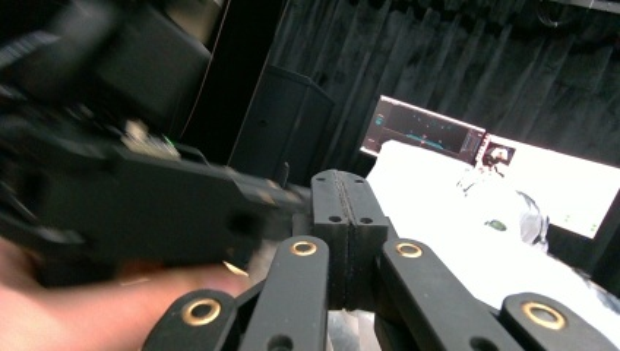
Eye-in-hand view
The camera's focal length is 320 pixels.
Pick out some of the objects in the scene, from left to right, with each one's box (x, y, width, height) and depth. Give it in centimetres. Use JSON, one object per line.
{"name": "black speaker cabinet", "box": [228, 66, 105, 120], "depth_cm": 161.0}
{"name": "black curtain", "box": [269, 0, 351, 171], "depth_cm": 180.7}

